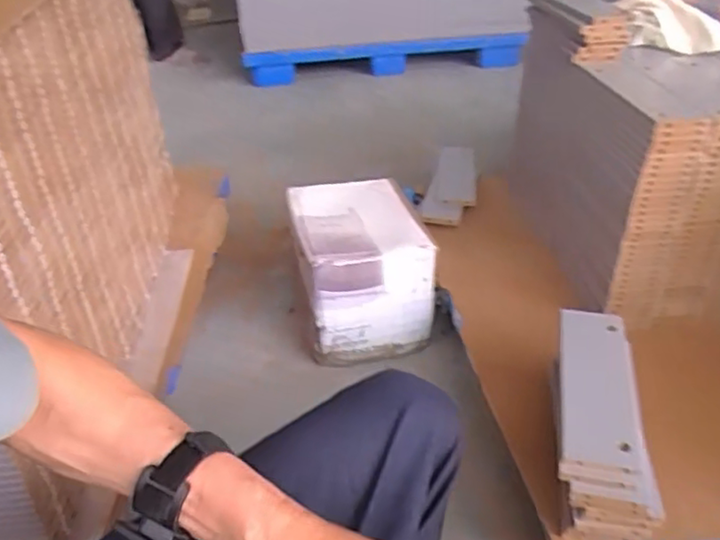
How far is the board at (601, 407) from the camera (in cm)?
79.1
